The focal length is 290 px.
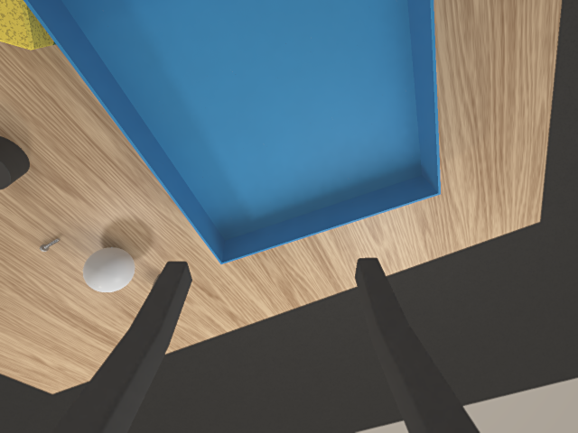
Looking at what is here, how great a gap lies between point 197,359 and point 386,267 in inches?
90.51

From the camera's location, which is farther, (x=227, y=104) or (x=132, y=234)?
(x=132, y=234)

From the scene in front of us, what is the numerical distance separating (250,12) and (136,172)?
202 millimetres

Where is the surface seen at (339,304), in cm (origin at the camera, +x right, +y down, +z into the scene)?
(34.7, 61.0, 200.4)

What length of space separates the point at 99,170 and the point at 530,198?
541 millimetres

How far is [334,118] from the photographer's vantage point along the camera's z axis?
0.301 meters

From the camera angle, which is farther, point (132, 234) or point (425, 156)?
point (132, 234)

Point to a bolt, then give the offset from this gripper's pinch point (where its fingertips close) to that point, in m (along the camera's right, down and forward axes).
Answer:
(48,245), offset (-0.300, 0.016, 0.251)

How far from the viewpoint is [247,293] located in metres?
0.464

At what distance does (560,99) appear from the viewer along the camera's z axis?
48.99 inches

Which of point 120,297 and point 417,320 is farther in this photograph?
point 417,320

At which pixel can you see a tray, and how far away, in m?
(265, 106), 0.289 m

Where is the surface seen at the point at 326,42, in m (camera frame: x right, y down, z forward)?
(0.034, -0.156, 0.259)

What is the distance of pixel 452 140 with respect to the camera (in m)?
0.330

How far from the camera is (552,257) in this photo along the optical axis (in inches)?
73.93

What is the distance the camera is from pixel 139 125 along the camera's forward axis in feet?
0.910

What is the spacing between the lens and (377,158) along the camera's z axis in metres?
0.333

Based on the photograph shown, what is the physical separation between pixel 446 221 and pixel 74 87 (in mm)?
458

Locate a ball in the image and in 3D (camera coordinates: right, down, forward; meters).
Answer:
[108, 270], at (-0.216, 0.064, 0.346)

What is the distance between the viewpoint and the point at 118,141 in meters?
0.301
